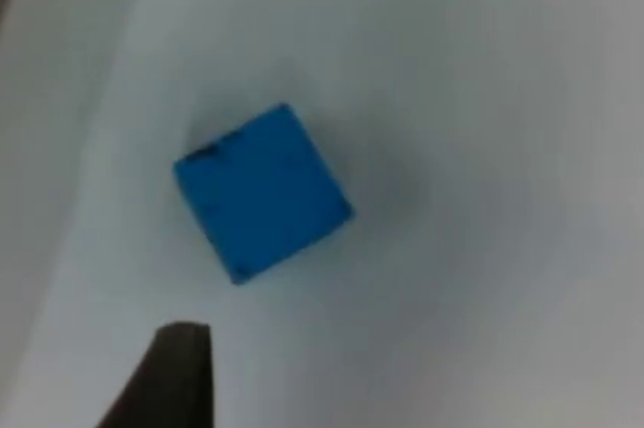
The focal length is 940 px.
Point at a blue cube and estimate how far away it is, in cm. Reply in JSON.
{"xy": [262, 191], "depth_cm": 34.1}
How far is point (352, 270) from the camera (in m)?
0.385
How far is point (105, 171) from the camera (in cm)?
39.1
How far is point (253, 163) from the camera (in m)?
0.344
